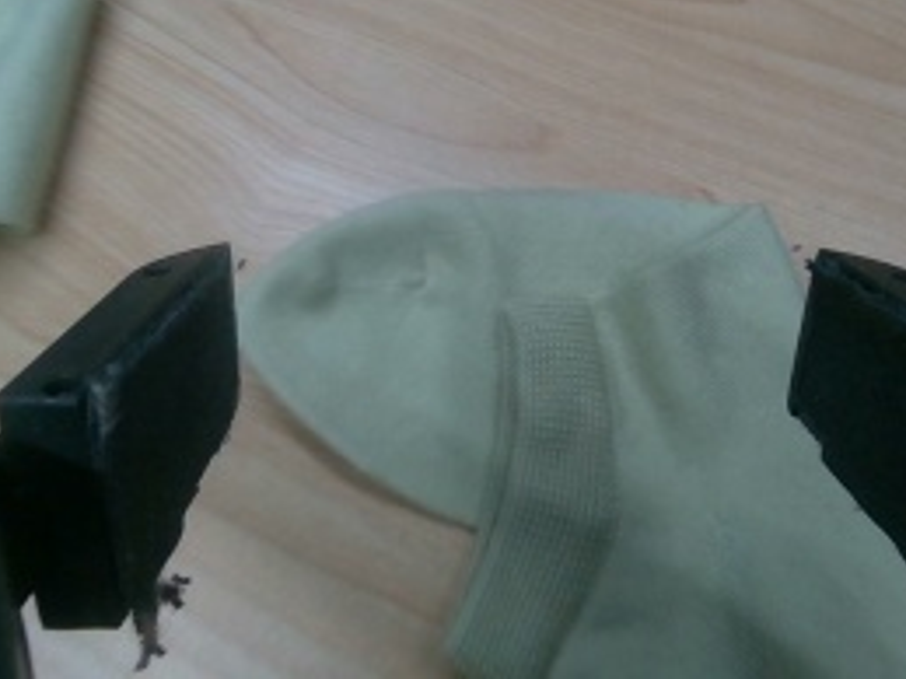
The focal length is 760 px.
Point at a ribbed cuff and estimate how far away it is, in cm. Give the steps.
Position in the image: (547, 530)
Edge pixels: (491, 483), (612, 503)
Apparent size = √((612 − 491)² + (503 − 483)²) = 123 px
Physical size ≈ 2.2 cm
Distance from the camera = focal length × physical size / apparent size = 760 × 2.2 / 123 = 13.6 cm
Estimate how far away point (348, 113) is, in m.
0.19
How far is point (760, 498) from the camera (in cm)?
13.7
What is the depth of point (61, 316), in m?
0.17
